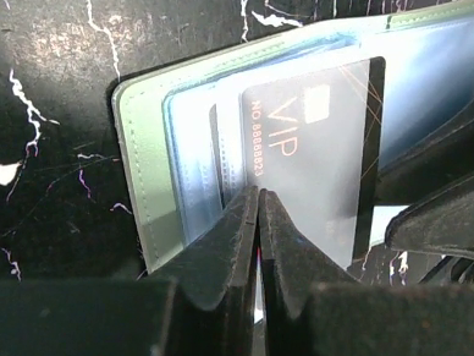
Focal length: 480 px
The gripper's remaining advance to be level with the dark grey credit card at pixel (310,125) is 20mm.
